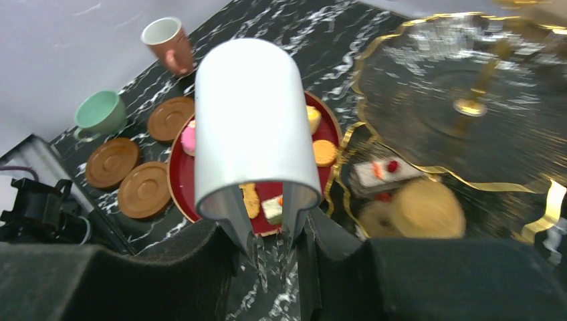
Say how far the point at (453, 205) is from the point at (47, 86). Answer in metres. About 0.768 metres.
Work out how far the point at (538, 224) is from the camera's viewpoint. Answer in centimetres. 25.5 centimetres or so.
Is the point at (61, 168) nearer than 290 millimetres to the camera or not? No.
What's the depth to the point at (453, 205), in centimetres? It's roughly 26.3 centimetres from the lens.
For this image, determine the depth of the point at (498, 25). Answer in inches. Its depth is about 9.2 inches.
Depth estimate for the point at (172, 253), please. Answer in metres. That's 0.070 metres.
